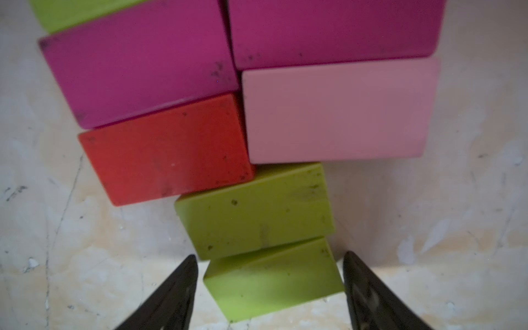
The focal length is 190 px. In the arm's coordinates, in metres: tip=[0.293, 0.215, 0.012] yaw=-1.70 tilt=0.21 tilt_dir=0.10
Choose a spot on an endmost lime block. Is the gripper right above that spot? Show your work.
Endmost lime block: at (271, 281)
Going straight down, the gripper lands at: (265, 268)
Offset right in the image ≈ 0.004 m
Offset up in the image ≈ 0.003 m
Image right, in the arm's axes = (cos(yaw), sin(yaw)) = (cos(-1.70), sin(-1.70)) = (-0.129, -0.992)
Image up, in the arm's axes = (-sin(yaw), cos(yaw)) = (0.992, -0.129)
Move = offset right × image right + offset up × image up = 0.004 × (-0.129, -0.992) + 0.003 × (0.992, -0.129) = (0.002, -0.004) m
Goal = tip + move = (0.293, 0.215) + (0.002, -0.004) = (0.295, 0.211) m
Distance to move = √(0.002² + (-0.004)²) = 0.004 m
Lined up (within 0.02 m)? 0.004 < 0.02, so yes
